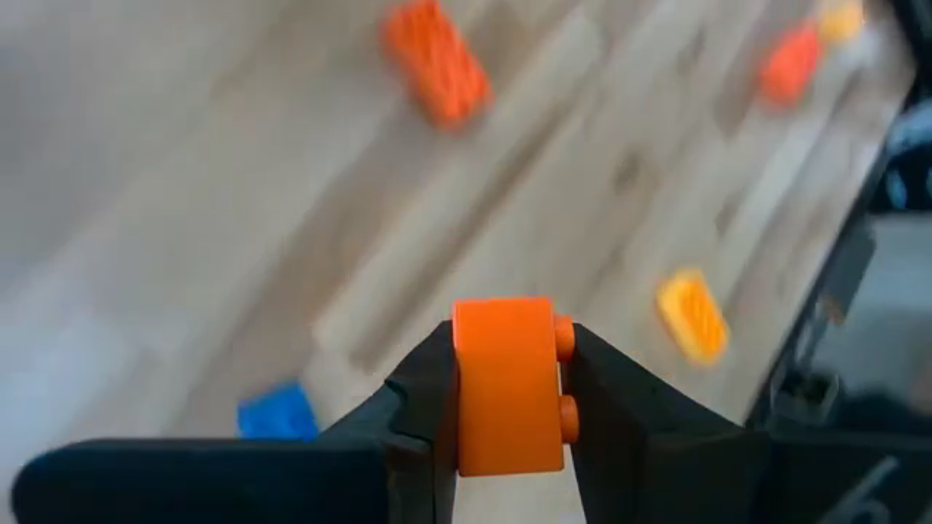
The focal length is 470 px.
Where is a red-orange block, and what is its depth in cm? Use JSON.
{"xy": [508, 384], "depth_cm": 8.8}
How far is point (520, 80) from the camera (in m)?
0.302
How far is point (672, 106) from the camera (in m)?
0.365
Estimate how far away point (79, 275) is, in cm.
20.4
